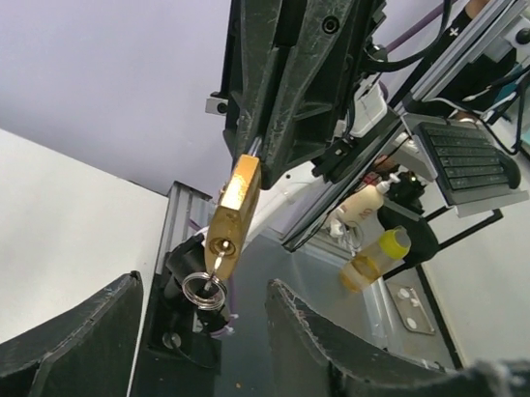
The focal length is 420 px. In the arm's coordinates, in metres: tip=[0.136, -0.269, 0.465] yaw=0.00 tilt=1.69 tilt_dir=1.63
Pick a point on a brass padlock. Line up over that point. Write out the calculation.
Brass padlock: at (231, 221)
Going straight down, the gripper lands at: (201, 284)
Error right in the image ≈ -0.003 m
Error up in the image ≈ 0.005 m
Image right, in the arm's axes = (cos(yaw), sin(yaw)) = (cos(0.00), sin(0.00)) = (1.000, 0.000)
Image up, in the arm's axes = (-sin(yaw), cos(yaw)) = (0.000, 1.000)
Move = error right · image right + error up · image up = -0.003 · (1.000, 0.000) + 0.005 · (0.000, 1.000) = (-0.003, 0.005) m
Goal = tip + move = (0.136, -0.269) + (-0.003, 0.005) = (0.133, -0.264) m
Distance to move = √((-0.003)² + 0.005²) = 0.006 m
Lined up to begin with (within 0.02 m)? 0.006 < 0.02, so yes
